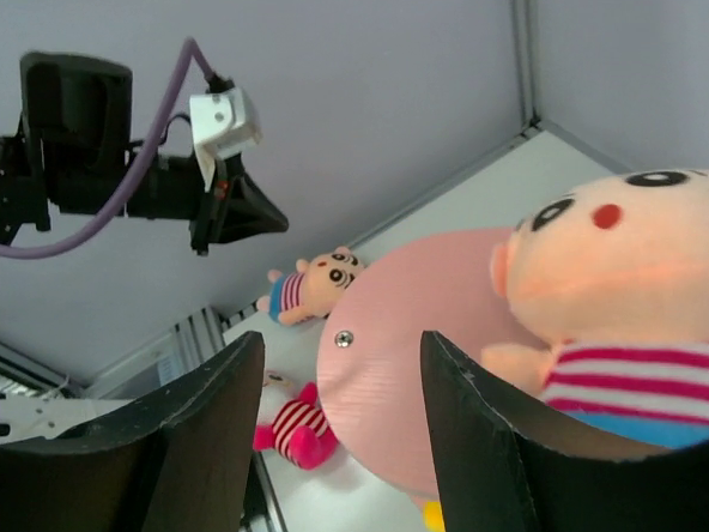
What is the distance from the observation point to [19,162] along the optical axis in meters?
0.34

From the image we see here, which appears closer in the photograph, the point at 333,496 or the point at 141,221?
the point at 333,496

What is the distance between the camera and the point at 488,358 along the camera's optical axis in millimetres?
212

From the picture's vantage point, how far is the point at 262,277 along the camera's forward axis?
2.972 ft

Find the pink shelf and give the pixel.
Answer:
[413, 357]

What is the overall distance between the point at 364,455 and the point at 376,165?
0.66 m

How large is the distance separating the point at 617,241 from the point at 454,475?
5.16 inches

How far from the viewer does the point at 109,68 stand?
0.34 m

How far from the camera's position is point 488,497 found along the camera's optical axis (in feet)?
0.25

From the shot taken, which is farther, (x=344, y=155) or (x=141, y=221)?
(x=344, y=155)

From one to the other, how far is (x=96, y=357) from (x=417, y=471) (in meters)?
0.80

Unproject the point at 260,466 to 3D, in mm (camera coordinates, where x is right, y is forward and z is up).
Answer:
(-136, 668, -290)

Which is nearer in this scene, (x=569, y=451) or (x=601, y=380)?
(x=569, y=451)

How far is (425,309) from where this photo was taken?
0.31 m

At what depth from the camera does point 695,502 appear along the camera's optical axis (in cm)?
3.5

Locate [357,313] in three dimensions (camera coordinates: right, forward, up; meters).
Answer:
(0.002, 0.325, -0.033)

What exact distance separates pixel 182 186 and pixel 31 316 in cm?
54.3

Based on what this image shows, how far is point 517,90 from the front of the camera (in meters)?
0.88

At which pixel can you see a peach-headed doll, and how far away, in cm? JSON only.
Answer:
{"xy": [623, 284], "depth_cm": 18.2}
